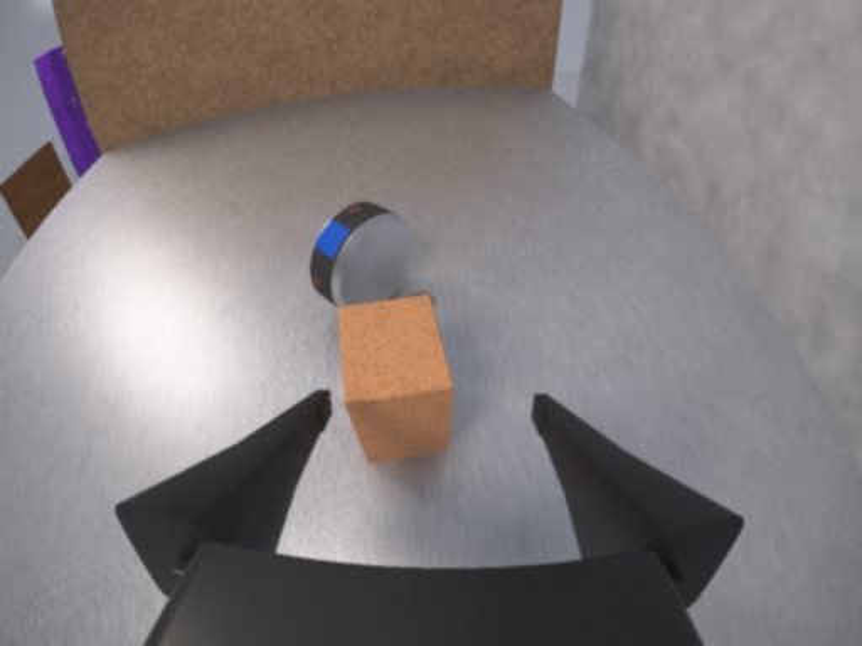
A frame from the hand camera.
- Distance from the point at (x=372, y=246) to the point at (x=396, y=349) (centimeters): 10.6
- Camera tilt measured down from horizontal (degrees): 50
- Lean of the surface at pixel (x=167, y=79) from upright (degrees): 0
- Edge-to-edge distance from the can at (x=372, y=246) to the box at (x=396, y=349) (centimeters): 4.7
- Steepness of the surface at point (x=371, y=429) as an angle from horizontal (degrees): 90
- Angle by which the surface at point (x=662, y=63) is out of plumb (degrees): 0
